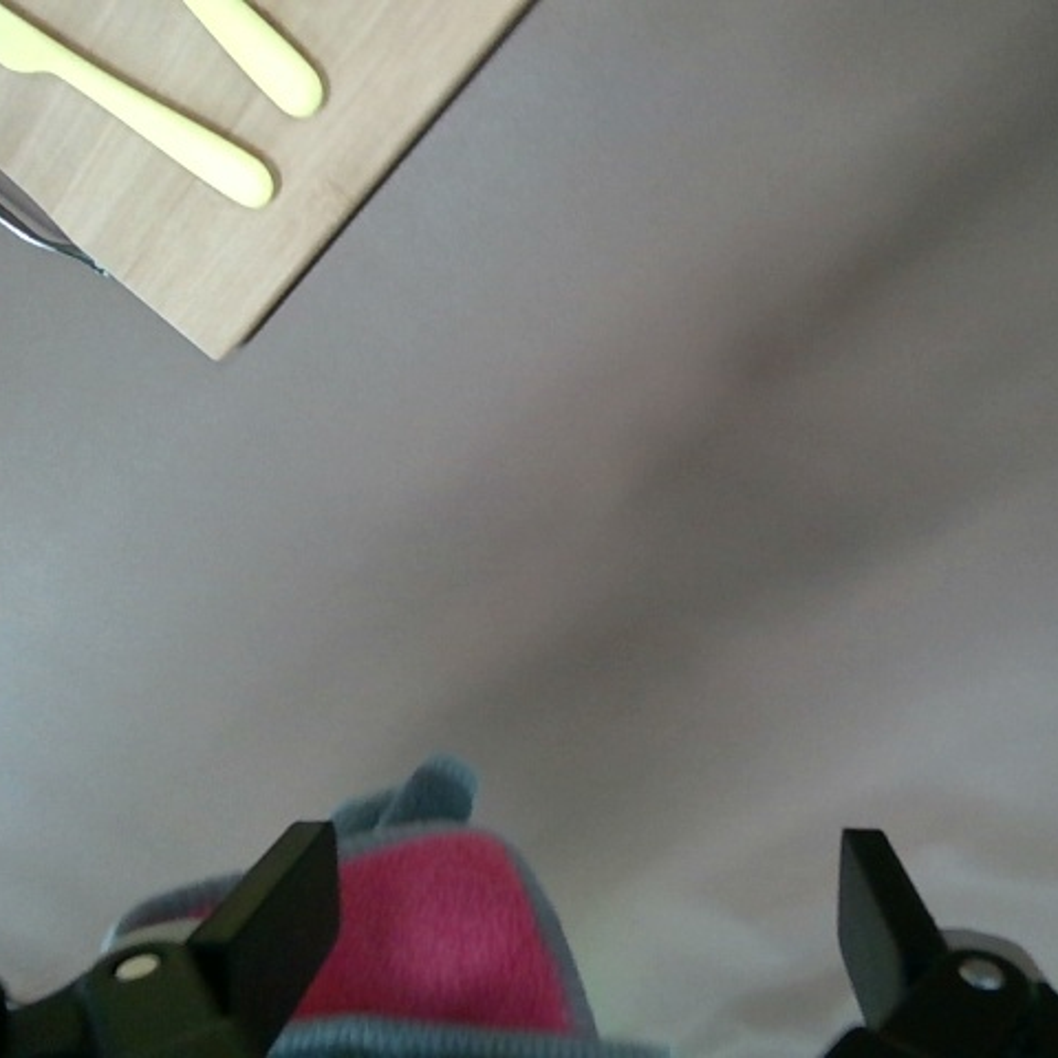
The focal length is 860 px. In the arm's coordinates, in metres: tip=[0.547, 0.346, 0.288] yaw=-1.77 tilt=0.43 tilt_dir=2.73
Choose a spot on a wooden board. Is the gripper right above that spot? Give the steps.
Wooden board: at (212, 263)
Going straight down, the gripper lands at: (679, 346)
Error right in the image ≈ -0.216 m
Error up in the image ≈ 0.042 m
Image right, in the arm's axes = (cos(yaw), sin(yaw)) = (cos(-1.77), sin(-1.77)) = (-0.198, -0.980)
Image up, in the arm's axes = (-sin(yaw), cos(yaw)) = (0.980, -0.198)
Move = error right · image right + error up · image up = -0.216 · (-0.198, -0.980) + 0.042 · (0.980, -0.198) = (0.084, 0.203) m
Target = tip + move = (0.547, 0.346) + (0.084, 0.203) = (0.631, 0.549) m
Length of the move = √(0.084² + 0.203²) = 0.220 m
Lined up (within 0.02 m)? 0.220 ≥ 0.02, so no
